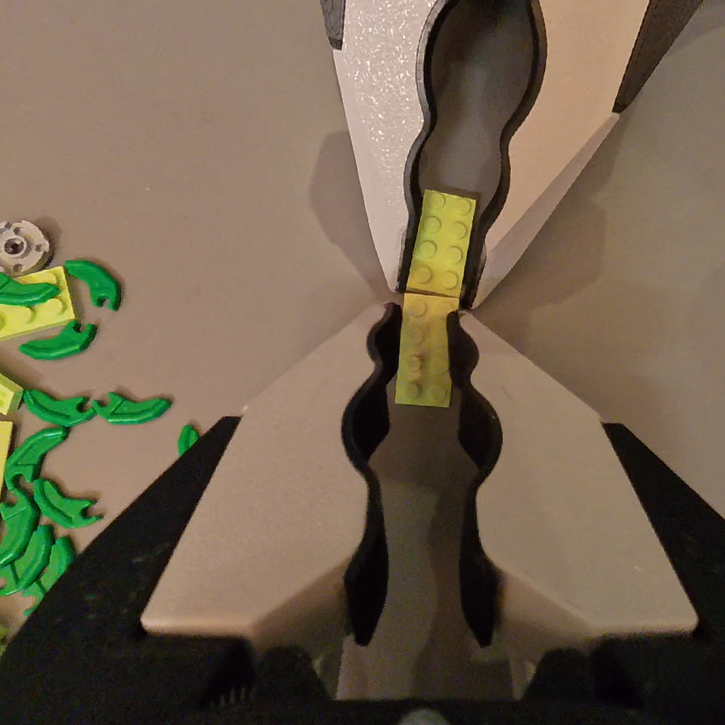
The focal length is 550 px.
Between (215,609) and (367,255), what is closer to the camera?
(215,609)

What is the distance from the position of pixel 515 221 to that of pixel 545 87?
0.103 feet

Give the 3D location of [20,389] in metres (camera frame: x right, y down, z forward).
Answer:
(-0.089, 0.008, 0.159)

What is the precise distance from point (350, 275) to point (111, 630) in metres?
0.122

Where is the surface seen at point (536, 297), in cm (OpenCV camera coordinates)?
(5.6, -2.0, 16.9)

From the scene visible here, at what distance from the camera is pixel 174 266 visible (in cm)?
17.2

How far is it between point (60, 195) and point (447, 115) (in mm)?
122

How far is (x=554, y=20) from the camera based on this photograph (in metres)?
0.118

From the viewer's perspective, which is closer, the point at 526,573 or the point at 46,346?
the point at 526,573

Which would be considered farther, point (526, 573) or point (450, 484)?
point (450, 484)

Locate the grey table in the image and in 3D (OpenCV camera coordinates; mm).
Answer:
[177,16], at (-59, -112, 190)

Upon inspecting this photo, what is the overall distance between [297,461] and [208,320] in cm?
9.1

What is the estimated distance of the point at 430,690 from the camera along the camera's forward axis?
0.475 ft

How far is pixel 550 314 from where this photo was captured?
0.168 metres

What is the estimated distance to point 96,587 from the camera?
72mm

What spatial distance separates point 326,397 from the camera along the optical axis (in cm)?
10.3

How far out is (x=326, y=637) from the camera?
0.071 meters

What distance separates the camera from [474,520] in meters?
0.077
